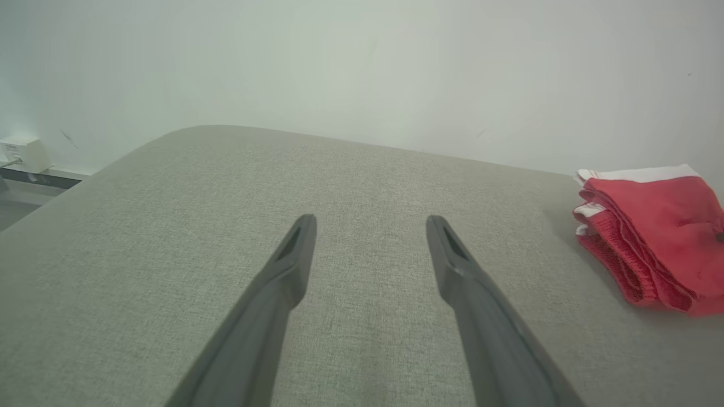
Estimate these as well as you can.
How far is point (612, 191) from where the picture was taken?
24.8 cm.
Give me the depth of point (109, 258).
21.0 cm.
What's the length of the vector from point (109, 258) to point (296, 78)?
49.9 cm.
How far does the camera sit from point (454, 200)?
31.7 cm.
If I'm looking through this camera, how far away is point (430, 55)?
53.9 cm.
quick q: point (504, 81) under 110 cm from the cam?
Yes.
